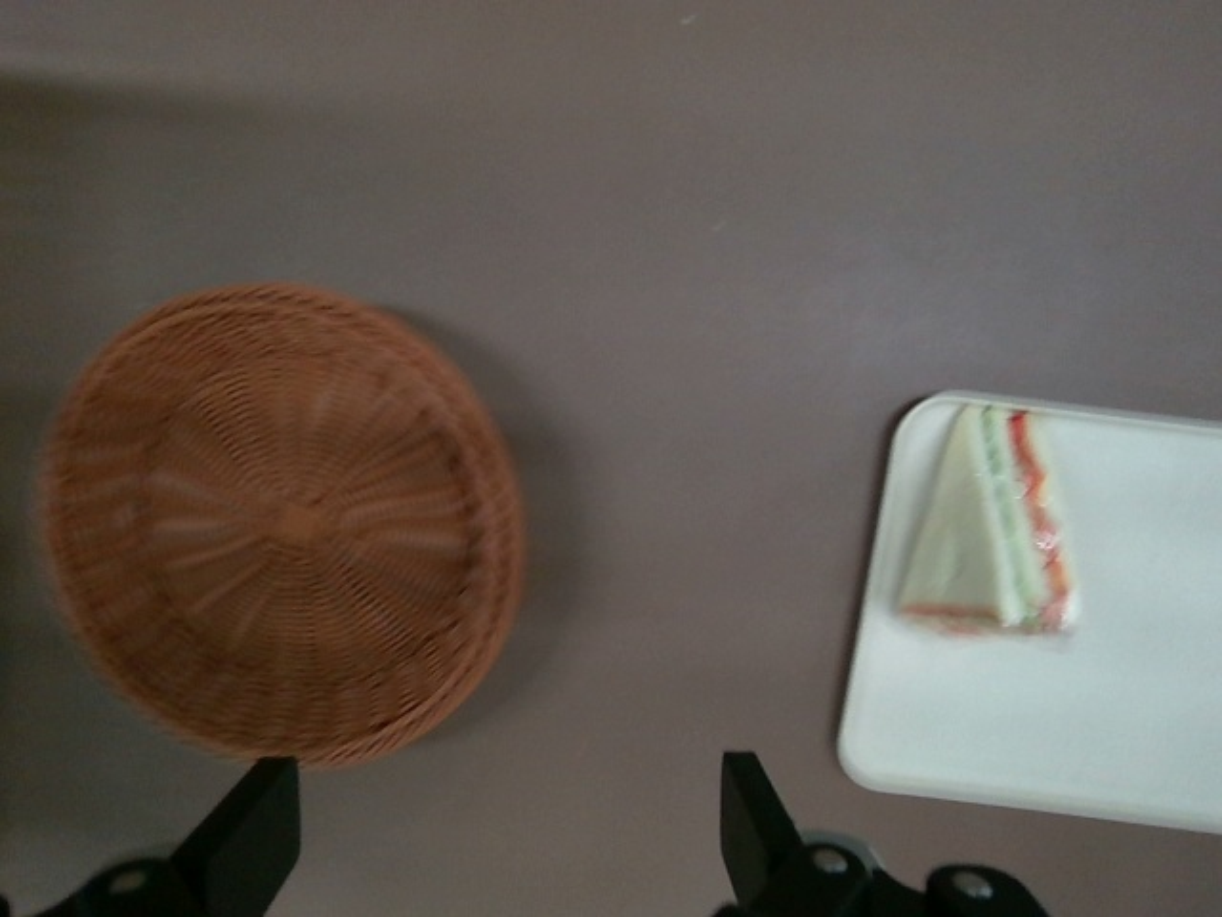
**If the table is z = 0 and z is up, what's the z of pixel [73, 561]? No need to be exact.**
~0.05 m

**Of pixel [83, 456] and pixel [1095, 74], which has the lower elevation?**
Pixel [1095, 74]

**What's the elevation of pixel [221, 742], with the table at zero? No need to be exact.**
~0.05 m

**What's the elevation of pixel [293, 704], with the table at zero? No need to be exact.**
~0.03 m

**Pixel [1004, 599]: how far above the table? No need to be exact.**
~0.10 m

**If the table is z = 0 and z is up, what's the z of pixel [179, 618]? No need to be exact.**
~0.02 m

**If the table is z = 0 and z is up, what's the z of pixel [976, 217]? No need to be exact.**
~0.00 m

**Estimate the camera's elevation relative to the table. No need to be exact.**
~0.47 m

